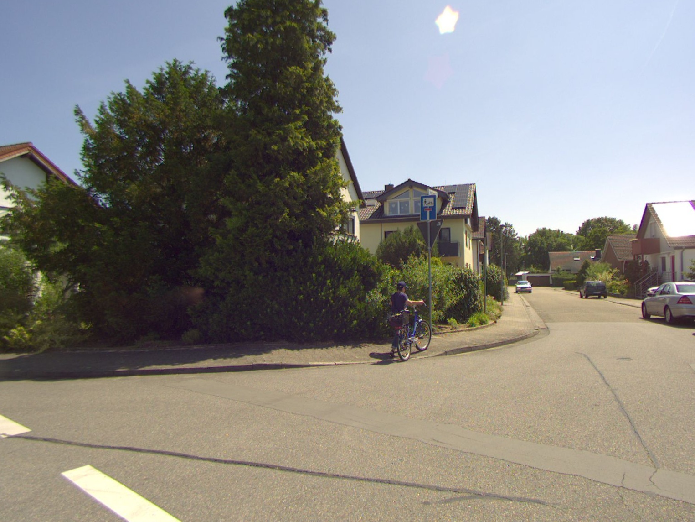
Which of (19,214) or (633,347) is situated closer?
(633,347)

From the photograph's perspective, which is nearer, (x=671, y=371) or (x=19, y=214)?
(x=671, y=371)

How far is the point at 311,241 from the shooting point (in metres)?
10.4

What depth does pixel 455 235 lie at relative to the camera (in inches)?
1447

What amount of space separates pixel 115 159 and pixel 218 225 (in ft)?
14.2

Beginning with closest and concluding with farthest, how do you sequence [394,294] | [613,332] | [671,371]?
[671,371] → [394,294] → [613,332]

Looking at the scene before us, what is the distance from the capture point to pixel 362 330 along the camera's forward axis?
10.6 metres

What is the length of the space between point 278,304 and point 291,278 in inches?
24.0

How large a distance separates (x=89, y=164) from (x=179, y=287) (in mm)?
3716

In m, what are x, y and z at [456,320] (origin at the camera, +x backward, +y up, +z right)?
(-13.02, -1.67, 3.19)

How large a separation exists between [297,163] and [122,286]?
17.2 ft

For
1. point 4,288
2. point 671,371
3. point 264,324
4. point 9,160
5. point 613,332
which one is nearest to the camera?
point 671,371

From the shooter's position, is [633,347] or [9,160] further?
[9,160]

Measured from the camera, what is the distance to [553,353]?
8927 mm

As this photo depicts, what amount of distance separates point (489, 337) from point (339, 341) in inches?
146

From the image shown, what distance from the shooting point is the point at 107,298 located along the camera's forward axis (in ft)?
33.2

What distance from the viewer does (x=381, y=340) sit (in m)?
10.4

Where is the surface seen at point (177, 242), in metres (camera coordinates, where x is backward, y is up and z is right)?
(-11.49, 0.44, -4.32)

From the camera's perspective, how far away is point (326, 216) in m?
10.2

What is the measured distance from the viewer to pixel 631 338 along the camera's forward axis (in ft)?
35.7

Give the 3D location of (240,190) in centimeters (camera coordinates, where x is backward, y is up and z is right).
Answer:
(-1028, 155, -242)

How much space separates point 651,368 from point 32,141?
28027mm

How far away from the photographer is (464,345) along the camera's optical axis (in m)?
9.94
